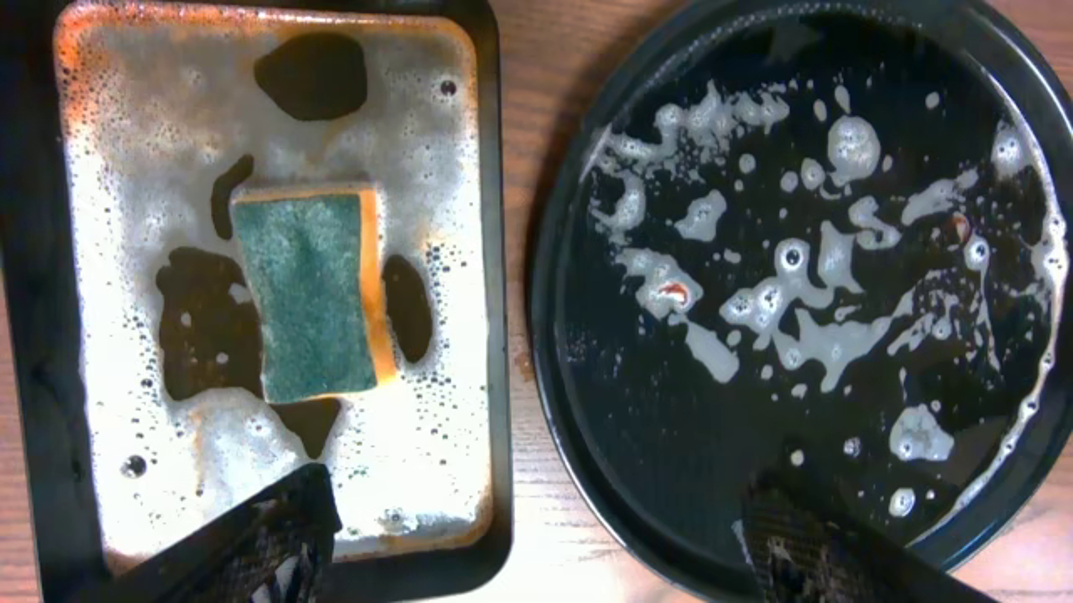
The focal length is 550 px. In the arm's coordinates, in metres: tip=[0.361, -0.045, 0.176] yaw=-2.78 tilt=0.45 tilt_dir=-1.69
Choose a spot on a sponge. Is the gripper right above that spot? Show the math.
Sponge: pixel (304, 225)
Where the gripper would land: (458, 351)
Gap right in the picture ~ -0.066 m
Gap up in the picture ~ 0.057 m
Picture right, in the arm's axes = (cos(yaw), sin(yaw)) = (cos(-2.78), sin(-2.78)) = (-0.935, -0.354)
Picture up, in the arm's axes = (-sin(yaw), cos(yaw)) = (0.354, -0.935)
Move = gap right * picture right + gap up * picture up = -0.066 * (-0.935, -0.354) + 0.057 * (0.354, -0.935) = (0.082, -0.030) m
Goal = tip + move = (0.361, -0.045) + (0.082, -0.030) = (0.443, -0.075) m
Distance to move = sqrt(0.082**2 + (-0.030)**2) = 0.087 m
Lined up (within 0.02 m)? 0.087 >= 0.02, so no
